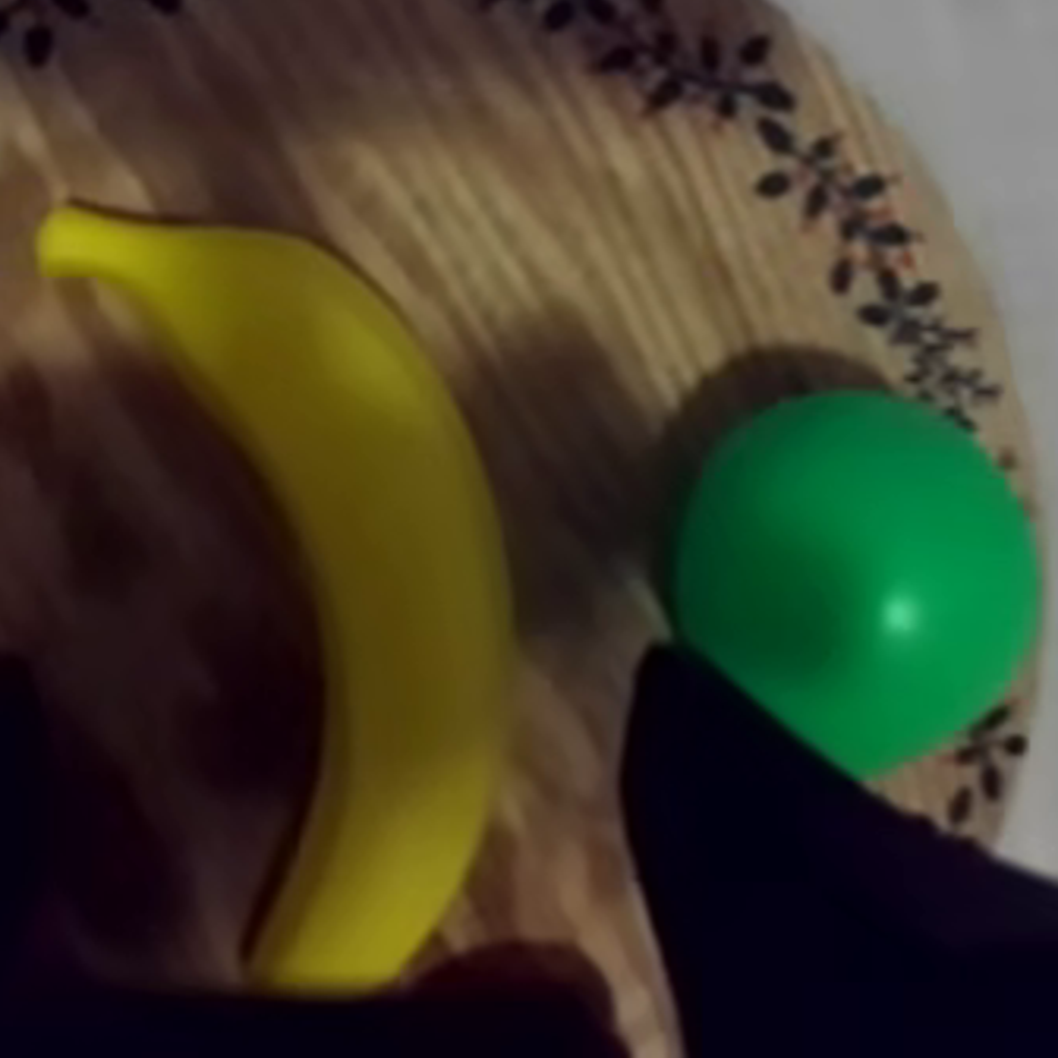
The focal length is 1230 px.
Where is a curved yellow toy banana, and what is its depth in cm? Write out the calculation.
Location: (310, 369)
Edges: (220, 227), (429, 931)
Size in pixels = √((429 - 220)² + (931 - 227)²) = 734 px
Actual size ≈ 12.0 cm
Depth = focal length × actual size / size in pixels = 1230 × 12.0 / 734 = 20.1 cm
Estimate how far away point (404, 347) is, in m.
0.188
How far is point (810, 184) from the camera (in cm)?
21.7
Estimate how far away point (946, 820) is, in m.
0.235
